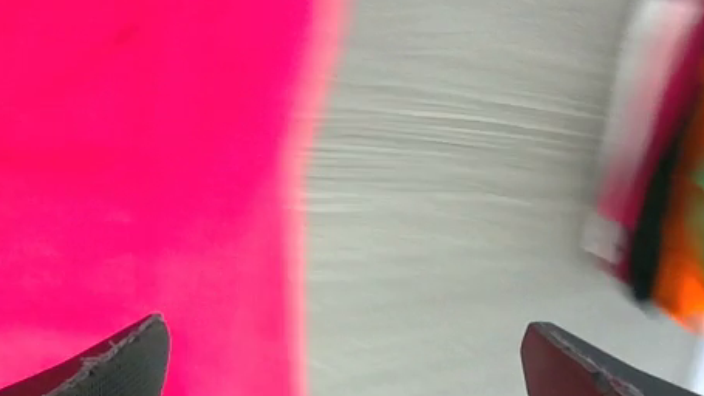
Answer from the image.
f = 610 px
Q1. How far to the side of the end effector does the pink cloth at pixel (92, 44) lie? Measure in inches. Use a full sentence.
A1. The sideways correction needed to align the end effector with the pink cloth at pixel (92, 44) is 3.7 inches left.

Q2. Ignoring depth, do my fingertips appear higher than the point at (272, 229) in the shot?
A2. No.

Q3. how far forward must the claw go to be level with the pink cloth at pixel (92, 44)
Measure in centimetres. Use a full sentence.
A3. Ignoring sideways offset, the pink cloth at pixel (92, 44) is ahead of the fingertips along the gripper's axis by 11.4 centimetres.

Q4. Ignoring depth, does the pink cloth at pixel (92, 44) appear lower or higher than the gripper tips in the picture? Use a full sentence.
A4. The pink cloth at pixel (92, 44) is higher in the picture.

